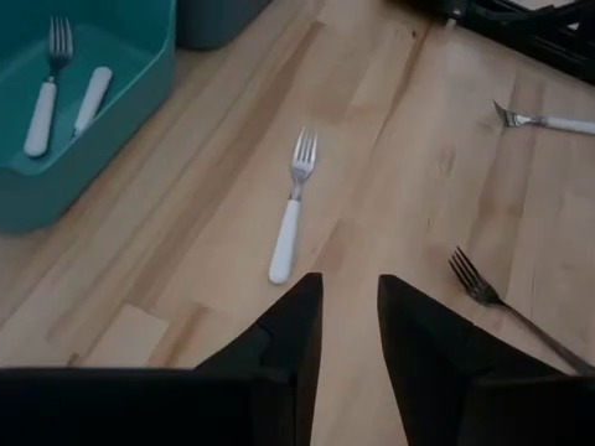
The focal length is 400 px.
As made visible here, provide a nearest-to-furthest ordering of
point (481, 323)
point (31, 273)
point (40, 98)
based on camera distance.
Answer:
point (31, 273), point (481, 323), point (40, 98)

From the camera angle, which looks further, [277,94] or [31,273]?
[277,94]

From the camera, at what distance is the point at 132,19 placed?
1.391ft

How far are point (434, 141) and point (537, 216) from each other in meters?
0.144

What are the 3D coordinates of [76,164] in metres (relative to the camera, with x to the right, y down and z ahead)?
(-0.180, -0.048, 0.337)

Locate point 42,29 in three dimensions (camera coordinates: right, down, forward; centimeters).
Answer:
(-27.2, -20.8, 44.4)

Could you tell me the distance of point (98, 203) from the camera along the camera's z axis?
1.247ft

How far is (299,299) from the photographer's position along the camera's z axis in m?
0.086

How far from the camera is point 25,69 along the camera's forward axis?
430 mm

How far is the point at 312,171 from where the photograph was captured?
0.426m

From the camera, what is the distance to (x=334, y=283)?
37.5 centimetres

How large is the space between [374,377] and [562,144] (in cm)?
39.2

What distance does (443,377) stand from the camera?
6.4cm

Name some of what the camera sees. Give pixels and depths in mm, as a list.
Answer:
- white fork (290,212): 395 mm

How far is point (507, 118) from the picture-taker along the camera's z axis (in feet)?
1.643

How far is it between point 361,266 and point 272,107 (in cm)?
20.8

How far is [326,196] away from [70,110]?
0.898 ft

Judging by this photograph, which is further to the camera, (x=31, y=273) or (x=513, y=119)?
(x=513, y=119)
